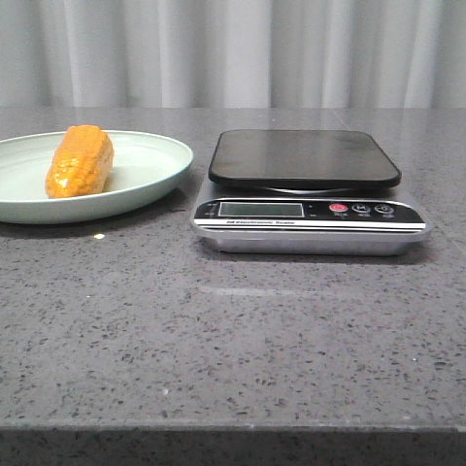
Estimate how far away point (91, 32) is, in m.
0.73
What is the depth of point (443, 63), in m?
0.81
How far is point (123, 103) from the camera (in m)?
0.82
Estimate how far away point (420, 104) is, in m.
0.76
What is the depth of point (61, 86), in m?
0.83
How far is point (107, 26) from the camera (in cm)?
74.6
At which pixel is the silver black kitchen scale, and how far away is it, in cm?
(304, 192), 33.1 cm
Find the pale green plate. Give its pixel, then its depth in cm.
(5, 179), 42.5 cm
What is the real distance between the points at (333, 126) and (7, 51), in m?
0.53
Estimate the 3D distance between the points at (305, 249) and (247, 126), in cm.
52.3
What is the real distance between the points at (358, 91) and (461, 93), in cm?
17.9
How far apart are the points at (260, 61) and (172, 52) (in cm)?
13.6
